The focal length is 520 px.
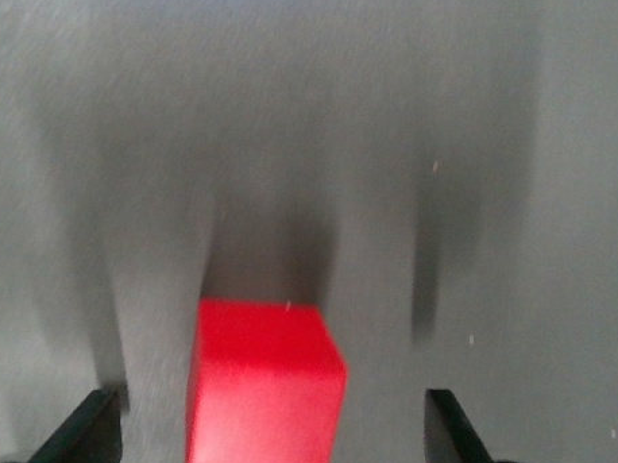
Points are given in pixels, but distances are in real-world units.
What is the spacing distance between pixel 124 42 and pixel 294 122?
0.05 meters

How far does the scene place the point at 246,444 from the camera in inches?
4.91

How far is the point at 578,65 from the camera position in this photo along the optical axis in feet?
0.51

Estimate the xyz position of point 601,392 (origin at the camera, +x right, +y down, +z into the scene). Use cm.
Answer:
(10.9, 6.0, 19.7)

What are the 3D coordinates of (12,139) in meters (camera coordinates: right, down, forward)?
(-0.075, -0.023, 0.129)

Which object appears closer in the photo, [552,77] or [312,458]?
[312,458]

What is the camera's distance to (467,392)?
0.18m

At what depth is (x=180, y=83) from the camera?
134 mm

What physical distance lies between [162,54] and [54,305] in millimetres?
75

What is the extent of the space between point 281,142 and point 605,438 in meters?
0.17

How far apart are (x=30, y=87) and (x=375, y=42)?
90 millimetres

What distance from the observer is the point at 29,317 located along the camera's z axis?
5.62 inches

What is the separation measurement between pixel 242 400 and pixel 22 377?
0.07 metres

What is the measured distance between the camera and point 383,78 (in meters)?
0.14

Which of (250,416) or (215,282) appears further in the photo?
(215,282)

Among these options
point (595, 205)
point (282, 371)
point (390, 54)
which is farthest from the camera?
point (595, 205)

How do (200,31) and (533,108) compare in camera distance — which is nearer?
(200,31)

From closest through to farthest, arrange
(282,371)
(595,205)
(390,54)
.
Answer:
(282,371) < (390,54) < (595,205)

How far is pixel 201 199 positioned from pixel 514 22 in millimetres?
102

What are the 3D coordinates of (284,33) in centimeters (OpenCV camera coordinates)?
(-0.7, -5.2, 13.6)

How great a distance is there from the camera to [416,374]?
0.18 metres

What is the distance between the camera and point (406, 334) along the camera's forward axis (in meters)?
0.17

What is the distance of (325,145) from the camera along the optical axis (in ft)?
0.48
